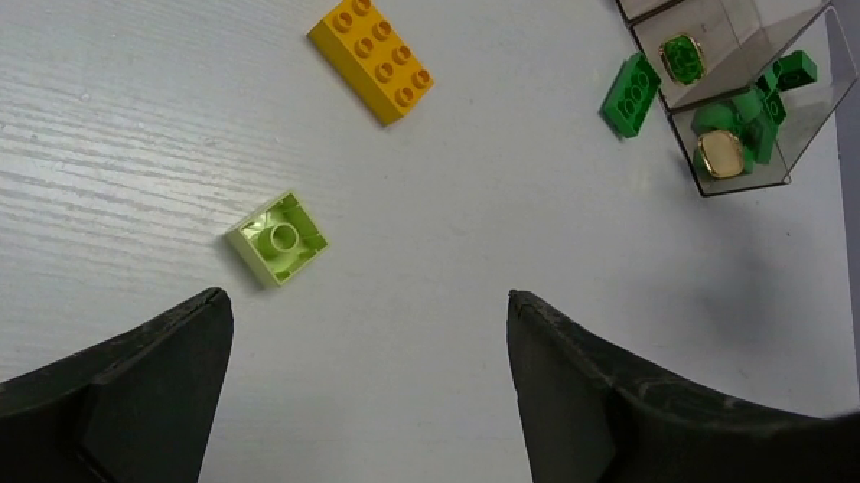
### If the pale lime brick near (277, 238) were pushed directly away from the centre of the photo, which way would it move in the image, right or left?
left

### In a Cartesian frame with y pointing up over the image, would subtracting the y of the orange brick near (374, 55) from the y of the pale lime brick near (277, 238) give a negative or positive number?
negative

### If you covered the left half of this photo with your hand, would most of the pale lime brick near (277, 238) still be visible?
no

